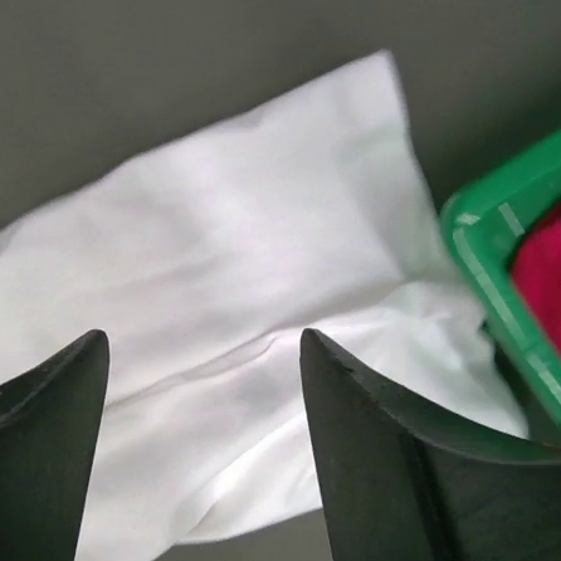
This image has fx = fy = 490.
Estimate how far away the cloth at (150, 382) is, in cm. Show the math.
Real size: about 19.4 cm
Edge pixels: (80, 191), (208, 538)
Size in the image = sqrt((208 - 80)^2 + (538 - 191)^2) = 370 px
Distance = focal length * real size / size in the image = 490 * 19.4 / 370 = 25.7 cm
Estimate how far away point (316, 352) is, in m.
0.13
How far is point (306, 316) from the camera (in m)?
0.24
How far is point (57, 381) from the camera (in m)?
0.10
